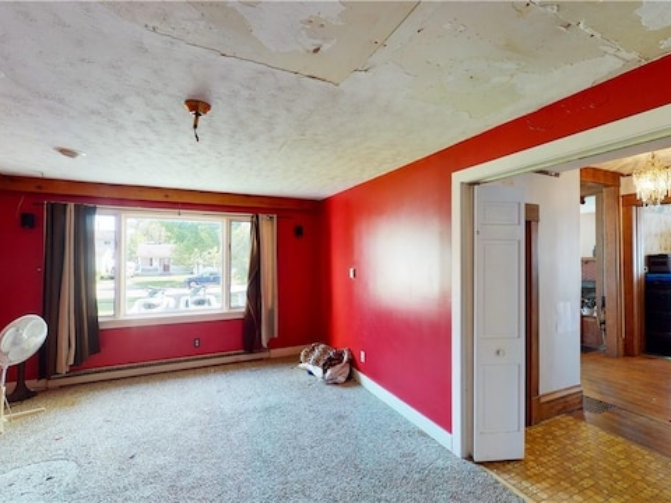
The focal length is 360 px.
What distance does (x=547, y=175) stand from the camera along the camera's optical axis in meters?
3.22

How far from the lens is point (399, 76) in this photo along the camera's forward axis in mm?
1714

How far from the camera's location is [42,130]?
2642 mm

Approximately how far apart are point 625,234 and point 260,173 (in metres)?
5.37

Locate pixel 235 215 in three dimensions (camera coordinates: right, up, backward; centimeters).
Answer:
(-142, 52, -522)

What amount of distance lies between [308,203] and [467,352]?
3583 mm

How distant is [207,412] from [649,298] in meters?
6.36

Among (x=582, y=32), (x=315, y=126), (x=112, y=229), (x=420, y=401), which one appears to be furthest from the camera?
(x=112, y=229)

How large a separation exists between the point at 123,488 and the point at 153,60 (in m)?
2.59

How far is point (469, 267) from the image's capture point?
8.50ft

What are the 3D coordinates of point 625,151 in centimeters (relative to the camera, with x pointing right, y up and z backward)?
(150, 52, -175)

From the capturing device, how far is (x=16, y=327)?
333 cm

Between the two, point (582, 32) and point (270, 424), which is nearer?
point (582, 32)

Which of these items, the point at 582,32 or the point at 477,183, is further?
the point at 477,183

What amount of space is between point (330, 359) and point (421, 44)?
382 centimetres

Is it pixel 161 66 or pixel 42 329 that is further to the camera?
pixel 42 329

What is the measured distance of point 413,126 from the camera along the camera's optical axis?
2.39 meters

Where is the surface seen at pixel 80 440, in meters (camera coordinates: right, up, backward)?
(-2.08, -1.55, -3.06)

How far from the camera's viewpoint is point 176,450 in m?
2.86

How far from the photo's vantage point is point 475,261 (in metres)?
2.58

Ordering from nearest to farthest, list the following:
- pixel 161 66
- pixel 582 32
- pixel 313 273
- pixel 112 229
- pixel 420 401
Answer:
1. pixel 582 32
2. pixel 161 66
3. pixel 420 401
4. pixel 112 229
5. pixel 313 273

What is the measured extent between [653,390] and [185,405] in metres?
5.04

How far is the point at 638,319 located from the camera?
16.7 feet
